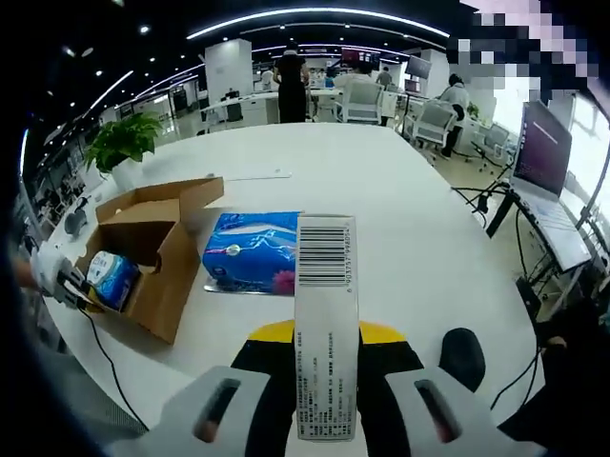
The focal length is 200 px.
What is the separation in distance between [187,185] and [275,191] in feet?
0.662

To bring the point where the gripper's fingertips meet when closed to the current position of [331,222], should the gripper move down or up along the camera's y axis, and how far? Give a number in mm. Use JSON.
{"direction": "up", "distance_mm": 60}

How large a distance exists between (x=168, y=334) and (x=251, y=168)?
470 millimetres

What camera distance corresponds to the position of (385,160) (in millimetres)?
567

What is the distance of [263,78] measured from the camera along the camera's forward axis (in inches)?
155.69

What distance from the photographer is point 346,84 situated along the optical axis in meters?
1.757

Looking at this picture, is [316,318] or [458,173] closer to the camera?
[316,318]

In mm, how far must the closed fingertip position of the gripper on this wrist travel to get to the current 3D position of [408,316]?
150

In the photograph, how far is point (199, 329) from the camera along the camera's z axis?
205mm

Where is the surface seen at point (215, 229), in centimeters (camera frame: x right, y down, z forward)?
(-14.6, -0.4, 25.4)

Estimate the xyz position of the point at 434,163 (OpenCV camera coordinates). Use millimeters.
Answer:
(1602, -986, 2397)

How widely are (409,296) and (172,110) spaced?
6.508 metres

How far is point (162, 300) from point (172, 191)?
0.936 feet

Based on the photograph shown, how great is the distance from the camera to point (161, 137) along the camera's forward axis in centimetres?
361.9

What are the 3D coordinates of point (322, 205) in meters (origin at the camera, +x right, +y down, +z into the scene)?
(0.004, -0.055, 0.392)

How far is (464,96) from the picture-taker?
5.940 ft

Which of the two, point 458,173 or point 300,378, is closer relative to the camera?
point 300,378

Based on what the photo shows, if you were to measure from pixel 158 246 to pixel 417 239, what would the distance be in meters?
0.447

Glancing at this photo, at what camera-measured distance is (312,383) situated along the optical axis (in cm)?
6.7

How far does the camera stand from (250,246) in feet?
0.754

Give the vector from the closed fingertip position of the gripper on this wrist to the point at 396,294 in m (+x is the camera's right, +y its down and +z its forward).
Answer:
(0.091, 0.028, 0.122)

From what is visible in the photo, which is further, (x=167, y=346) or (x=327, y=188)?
(x=327, y=188)

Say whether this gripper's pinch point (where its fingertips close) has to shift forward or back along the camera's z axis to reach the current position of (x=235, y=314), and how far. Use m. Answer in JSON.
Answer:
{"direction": "forward", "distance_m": 0.099}

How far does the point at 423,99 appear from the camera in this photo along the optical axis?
2.429 meters

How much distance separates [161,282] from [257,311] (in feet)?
0.428

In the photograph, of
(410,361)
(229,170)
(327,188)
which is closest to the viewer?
(410,361)

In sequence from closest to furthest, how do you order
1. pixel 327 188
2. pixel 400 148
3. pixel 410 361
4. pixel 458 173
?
pixel 410 361, pixel 327 188, pixel 400 148, pixel 458 173
